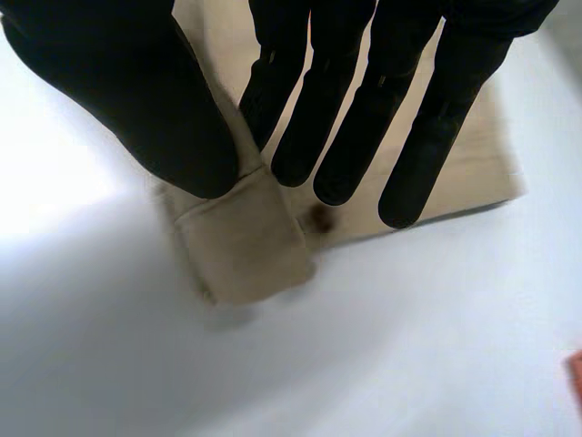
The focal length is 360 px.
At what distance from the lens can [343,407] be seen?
0.203 m

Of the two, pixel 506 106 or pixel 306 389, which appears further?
pixel 506 106

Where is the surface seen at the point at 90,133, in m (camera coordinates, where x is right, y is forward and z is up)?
(-0.103, 0.186, 0.043)

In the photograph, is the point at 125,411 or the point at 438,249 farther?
the point at 438,249

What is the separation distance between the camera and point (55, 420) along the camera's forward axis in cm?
15.3

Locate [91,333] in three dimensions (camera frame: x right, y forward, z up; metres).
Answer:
(-0.091, 0.165, -0.055)

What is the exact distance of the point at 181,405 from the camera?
17.2cm

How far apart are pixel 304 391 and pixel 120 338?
0.100 meters

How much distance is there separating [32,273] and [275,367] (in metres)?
0.127

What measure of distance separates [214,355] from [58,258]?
0.088 metres

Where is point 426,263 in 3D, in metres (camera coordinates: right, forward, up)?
(0.099, 0.256, -0.034)

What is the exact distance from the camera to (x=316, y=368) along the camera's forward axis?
20.2 centimetres

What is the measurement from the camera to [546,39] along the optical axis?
575mm

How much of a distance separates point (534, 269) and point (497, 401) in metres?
0.127

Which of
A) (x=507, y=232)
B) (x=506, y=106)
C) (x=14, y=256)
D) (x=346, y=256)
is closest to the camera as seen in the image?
(x=14, y=256)

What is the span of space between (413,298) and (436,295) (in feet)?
0.075

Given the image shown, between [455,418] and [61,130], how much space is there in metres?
0.290

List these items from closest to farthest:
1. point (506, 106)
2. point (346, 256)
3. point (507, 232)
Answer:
point (346, 256)
point (507, 232)
point (506, 106)

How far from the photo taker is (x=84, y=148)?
18.3 cm

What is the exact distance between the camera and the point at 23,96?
0.588 feet

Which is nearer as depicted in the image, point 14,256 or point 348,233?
point 14,256

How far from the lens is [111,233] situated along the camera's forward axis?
17.7cm

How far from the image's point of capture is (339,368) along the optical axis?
0.681 ft
